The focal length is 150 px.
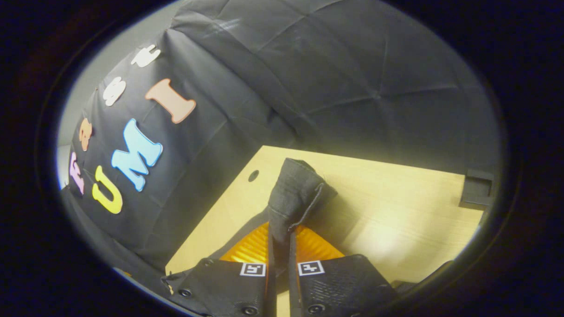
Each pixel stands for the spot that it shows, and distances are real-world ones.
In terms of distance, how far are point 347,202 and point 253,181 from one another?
35.1 cm

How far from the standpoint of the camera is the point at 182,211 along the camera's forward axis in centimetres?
66.4

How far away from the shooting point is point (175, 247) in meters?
0.644

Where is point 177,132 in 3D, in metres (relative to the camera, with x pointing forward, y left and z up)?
(0.613, 0.538, 0.154)

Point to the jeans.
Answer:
(294, 198)

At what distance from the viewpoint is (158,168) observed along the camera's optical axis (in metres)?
0.581

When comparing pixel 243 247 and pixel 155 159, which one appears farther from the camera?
pixel 155 159

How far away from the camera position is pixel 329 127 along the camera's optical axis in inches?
23.95

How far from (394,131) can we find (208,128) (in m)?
0.840

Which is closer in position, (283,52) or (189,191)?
(283,52)

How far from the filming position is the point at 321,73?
16.08 inches

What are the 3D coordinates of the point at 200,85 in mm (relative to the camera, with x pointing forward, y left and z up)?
(618, 437, 448)

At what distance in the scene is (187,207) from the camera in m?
0.675

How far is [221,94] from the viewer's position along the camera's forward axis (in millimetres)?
671

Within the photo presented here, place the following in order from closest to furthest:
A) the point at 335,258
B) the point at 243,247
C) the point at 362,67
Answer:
the point at 335,258, the point at 243,247, the point at 362,67

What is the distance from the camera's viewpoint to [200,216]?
71.6 centimetres

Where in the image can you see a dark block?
[477,188]

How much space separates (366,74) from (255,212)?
54.4cm

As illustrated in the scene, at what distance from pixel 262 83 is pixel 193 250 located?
2.969 ft
